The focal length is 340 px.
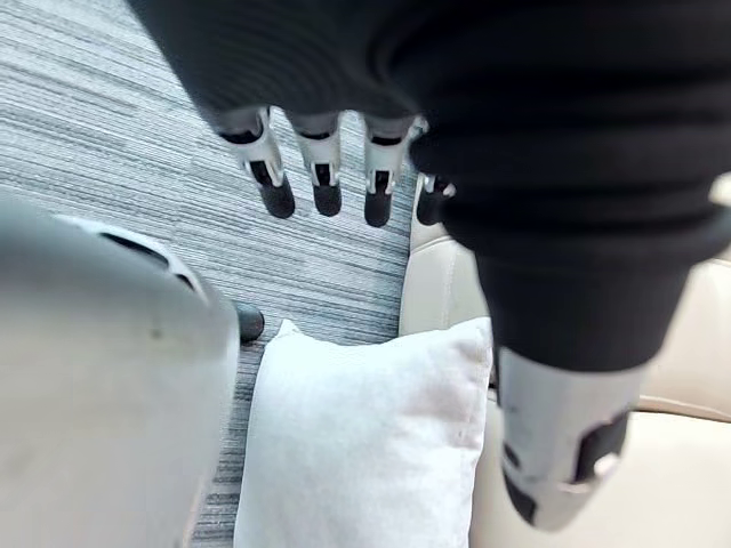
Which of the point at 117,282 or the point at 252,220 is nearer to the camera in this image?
the point at 117,282

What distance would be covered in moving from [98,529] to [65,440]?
3.7cm

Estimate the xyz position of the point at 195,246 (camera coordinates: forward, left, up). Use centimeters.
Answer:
(52.6, 27.2, 5.8)

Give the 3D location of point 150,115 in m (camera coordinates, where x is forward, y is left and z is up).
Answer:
(0.519, 0.338, 0.253)

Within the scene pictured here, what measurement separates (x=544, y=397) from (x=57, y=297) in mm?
153

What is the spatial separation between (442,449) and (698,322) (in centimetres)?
32.1

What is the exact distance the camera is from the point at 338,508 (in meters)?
0.305

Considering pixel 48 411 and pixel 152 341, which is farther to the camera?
pixel 152 341

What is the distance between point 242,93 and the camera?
0.246 ft

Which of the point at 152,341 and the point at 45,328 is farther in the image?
the point at 152,341

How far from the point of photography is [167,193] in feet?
1.697

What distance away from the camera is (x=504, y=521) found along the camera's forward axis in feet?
1.010

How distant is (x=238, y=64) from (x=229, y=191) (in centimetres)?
54.3

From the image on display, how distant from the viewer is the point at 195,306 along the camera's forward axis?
0.190 metres

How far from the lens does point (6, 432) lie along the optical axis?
10.2cm

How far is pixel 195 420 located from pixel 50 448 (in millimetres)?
59

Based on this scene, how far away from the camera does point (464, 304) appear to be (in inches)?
16.43

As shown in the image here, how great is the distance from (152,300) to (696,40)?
0.596ft

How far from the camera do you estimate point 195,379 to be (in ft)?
0.548

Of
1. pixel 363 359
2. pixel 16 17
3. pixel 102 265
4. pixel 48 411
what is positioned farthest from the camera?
pixel 16 17

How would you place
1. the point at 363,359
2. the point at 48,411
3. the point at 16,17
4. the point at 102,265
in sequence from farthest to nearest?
the point at 16,17 > the point at 363,359 > the point at 102,265 > the point at 48,411

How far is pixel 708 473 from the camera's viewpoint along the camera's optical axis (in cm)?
34.9

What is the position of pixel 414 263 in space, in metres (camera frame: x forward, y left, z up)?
(0.567, -0.065, 0.035)
